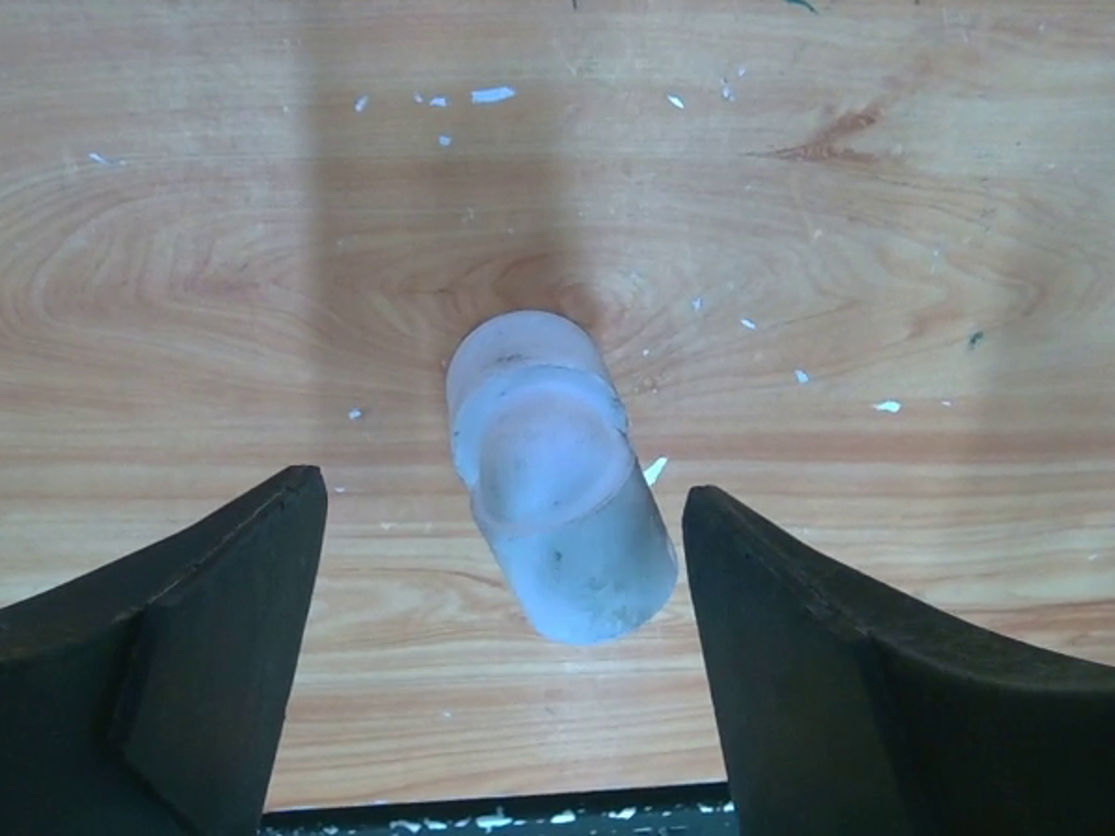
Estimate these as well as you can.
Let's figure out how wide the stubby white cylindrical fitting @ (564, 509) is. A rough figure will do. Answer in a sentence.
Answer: Edge to edge, the stubby white cylindrical fitting @ (564, 509) spans 3 cm.
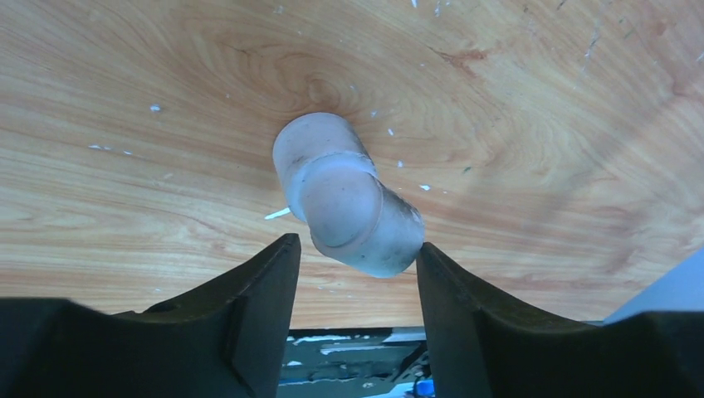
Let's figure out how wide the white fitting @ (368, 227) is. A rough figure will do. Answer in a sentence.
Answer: Edge to edge, the white fitting @ (368, 227) spans 3 cm.
